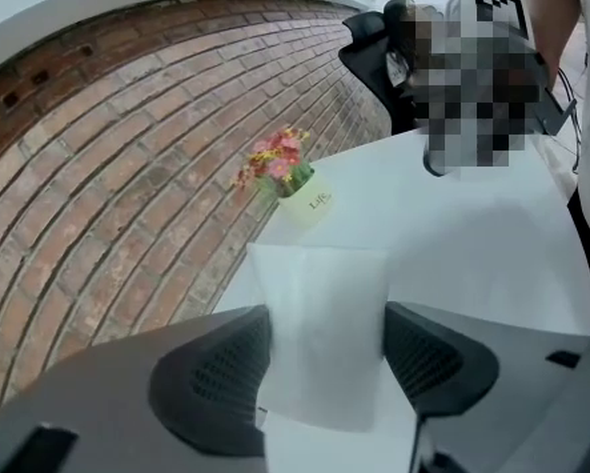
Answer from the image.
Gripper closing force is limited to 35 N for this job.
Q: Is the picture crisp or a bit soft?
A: A bit soft and hazy
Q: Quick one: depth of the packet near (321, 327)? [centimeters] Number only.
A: 8.7
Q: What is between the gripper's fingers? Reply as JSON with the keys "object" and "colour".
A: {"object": "flat, packet-like item", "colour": "white"}
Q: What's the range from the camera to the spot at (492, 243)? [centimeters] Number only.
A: 16.7
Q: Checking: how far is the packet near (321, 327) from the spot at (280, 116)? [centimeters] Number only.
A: 71.0
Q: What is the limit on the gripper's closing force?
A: 35 N
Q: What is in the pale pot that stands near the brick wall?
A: Red, pink and yellow flowers are in the pot.
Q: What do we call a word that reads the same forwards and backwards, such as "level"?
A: A word that reads the same both ways is called a palindrome.
